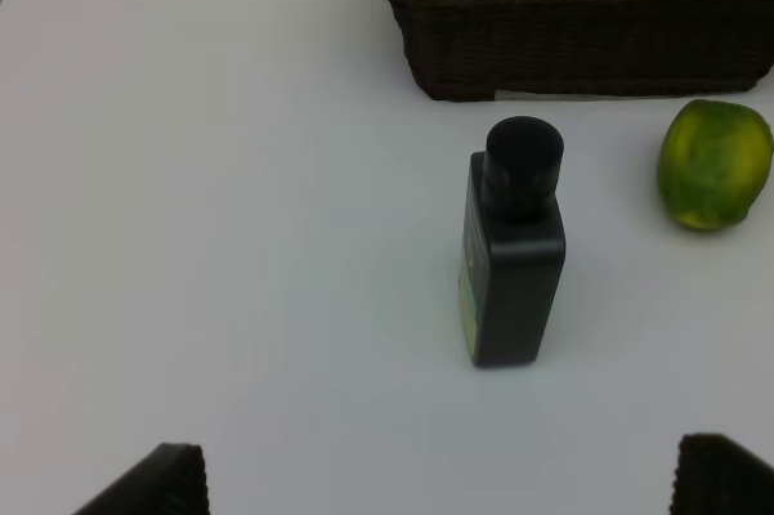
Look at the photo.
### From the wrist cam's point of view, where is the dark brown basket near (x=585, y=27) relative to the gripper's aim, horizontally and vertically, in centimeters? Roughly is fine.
Jog 10 centimetres to the right and 3 centimetres up.

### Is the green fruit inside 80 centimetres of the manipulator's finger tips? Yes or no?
yes

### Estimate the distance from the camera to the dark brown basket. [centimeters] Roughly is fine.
I'd say 47 centimetres.

